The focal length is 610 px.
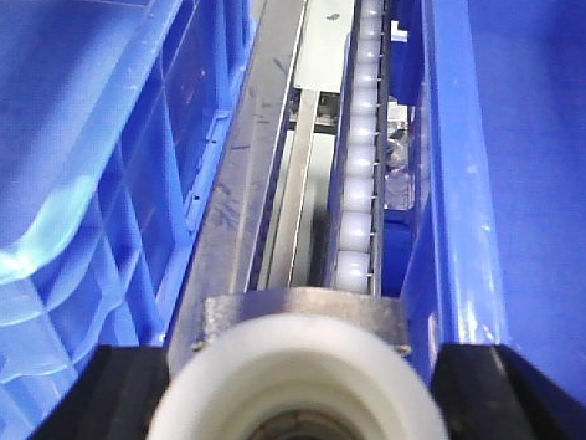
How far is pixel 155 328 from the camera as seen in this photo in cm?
39.7

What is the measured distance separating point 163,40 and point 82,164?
108mm

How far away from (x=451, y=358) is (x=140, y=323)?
0.29 m

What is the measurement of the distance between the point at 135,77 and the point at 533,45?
1.297 feet

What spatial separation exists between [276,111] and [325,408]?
0.40 m

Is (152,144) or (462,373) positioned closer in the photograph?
(462,373)

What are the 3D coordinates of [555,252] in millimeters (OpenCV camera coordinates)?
(174, 22, 408)

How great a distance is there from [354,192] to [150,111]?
199 millimetres

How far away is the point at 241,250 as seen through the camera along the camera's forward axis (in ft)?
1.22

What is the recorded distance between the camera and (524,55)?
1.740ft

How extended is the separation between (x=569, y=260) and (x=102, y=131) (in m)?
0.31

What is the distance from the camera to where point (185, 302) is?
0.33 m

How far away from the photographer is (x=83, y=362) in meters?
0.27

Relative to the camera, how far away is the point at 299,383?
9.2 cm

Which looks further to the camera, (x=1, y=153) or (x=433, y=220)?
(x=1, y=153)

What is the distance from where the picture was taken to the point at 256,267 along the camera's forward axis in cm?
37.2

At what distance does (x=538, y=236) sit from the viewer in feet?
1.36

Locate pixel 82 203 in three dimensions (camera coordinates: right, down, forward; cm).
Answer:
(-7.4, -0.6, 21.7)

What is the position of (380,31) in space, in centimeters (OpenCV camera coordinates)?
(8.2, -17.6, 57.5)

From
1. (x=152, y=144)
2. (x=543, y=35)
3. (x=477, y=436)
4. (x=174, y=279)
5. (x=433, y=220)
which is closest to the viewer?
(x=477, y=436)

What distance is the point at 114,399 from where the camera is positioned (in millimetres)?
90

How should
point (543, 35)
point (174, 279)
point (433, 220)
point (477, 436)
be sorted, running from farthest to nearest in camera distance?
point (543, 35) > point (174, 279) > point (433, 220) > point (477, 436)

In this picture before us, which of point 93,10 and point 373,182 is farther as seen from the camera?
point 93,10
